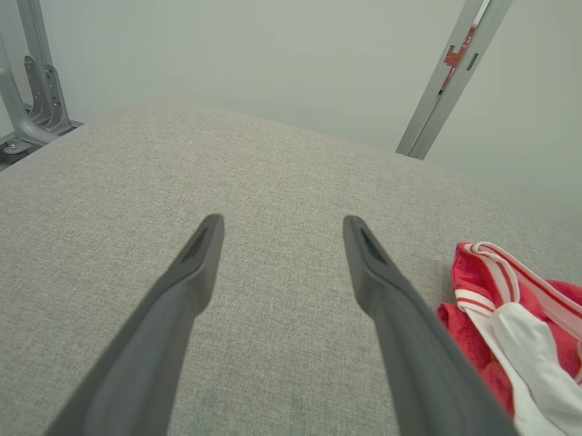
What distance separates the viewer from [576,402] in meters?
0.162

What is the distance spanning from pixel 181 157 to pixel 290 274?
0.611 feet

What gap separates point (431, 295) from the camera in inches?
9.48

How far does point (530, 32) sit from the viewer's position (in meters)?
0.557

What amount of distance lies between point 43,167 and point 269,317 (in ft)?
0.888

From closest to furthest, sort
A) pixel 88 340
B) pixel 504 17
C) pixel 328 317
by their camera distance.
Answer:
pixel 88 340
pixel 328 317
pixel 504 17

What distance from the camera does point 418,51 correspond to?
0.609 m

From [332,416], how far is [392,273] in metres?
0.134

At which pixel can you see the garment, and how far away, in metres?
(541,308), 0.210 metres

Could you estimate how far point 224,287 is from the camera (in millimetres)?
210

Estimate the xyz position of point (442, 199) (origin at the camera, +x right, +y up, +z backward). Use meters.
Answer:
(0.179, 0.022, -0.357)

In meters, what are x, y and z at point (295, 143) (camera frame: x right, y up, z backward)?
(0.006, 0.103, -0.399)

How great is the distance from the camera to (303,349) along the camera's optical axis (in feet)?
0.628

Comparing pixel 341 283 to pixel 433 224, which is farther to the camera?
pixel 433 224

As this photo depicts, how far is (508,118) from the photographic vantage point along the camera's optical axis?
66.1 centimetres

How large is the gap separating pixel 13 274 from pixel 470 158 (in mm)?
851

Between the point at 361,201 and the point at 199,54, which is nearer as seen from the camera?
the point at 361,201

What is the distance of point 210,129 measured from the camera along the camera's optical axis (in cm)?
38.1
